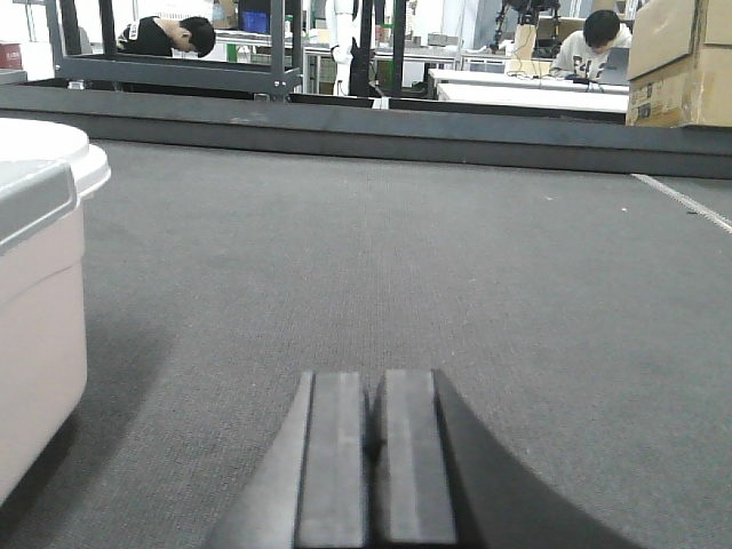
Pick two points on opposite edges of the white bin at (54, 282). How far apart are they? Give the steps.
True span ≈ 18.1 cm
Edges: (54, 124), (54, 432)
Apparent span = 432 - 124 = 308 px
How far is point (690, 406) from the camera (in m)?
0.36
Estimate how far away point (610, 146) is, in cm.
96.1
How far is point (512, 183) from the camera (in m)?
0.88
